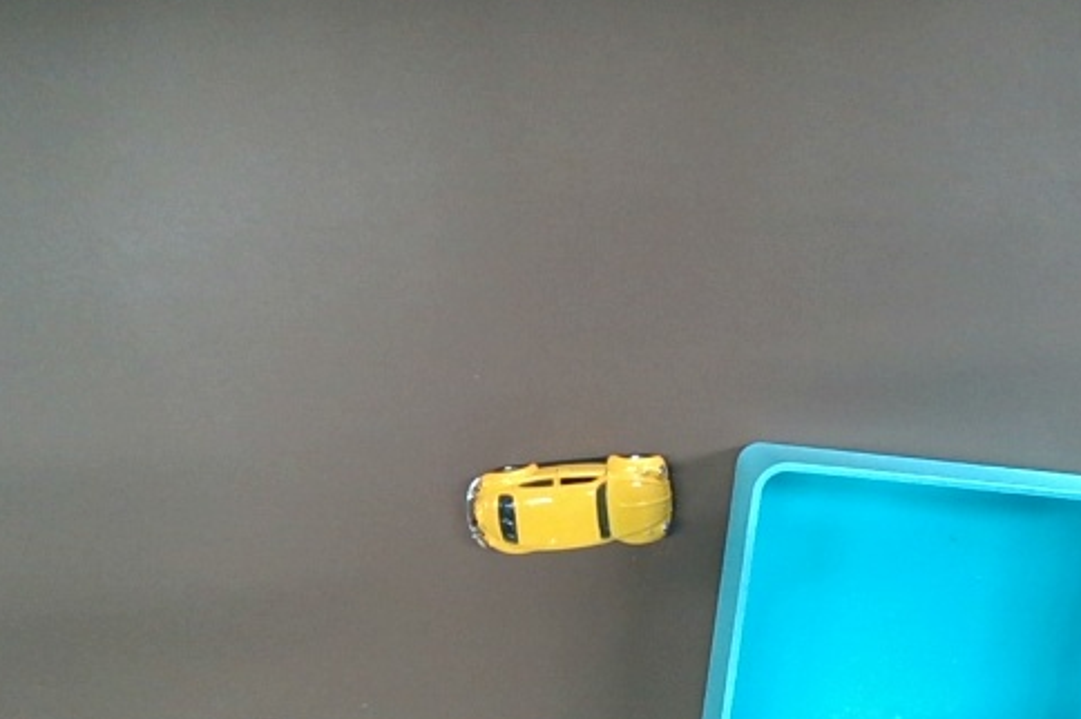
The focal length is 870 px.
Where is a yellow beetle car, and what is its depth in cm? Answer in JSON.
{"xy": [570, 503], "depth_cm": 44.8}
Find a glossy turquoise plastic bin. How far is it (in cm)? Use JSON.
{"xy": [1026, 648], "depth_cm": 49.2}
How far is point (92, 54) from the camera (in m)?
0.443
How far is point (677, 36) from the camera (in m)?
0.440
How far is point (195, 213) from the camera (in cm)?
45.6
